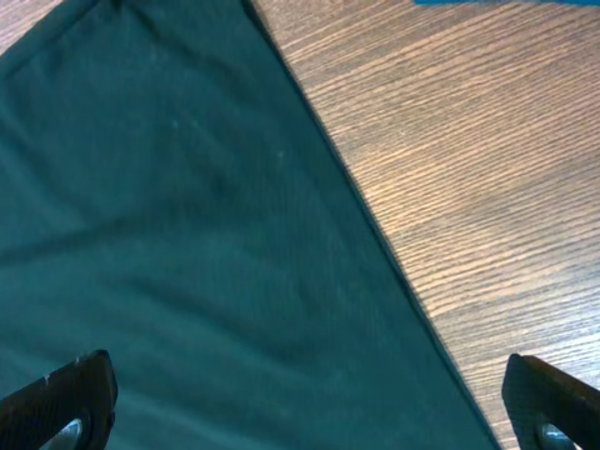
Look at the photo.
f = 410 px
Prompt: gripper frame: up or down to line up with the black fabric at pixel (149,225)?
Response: It's down.

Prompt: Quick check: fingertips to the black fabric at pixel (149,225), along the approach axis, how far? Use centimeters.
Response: 15.6 centimeters forward.

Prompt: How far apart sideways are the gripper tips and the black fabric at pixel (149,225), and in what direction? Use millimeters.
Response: About 106 millimeters left, I think.

